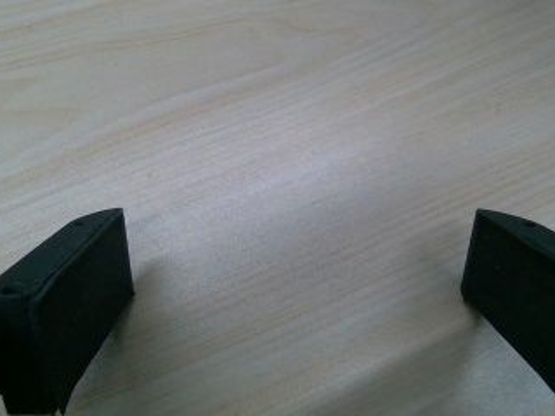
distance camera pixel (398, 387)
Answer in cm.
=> 9.6
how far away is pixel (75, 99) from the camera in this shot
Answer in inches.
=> 5.5
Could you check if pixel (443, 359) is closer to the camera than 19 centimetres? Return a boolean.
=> True
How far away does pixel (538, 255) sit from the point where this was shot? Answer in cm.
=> 7.1
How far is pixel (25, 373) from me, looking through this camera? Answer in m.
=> 0.060
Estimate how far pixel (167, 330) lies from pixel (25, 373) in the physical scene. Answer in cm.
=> 4.3
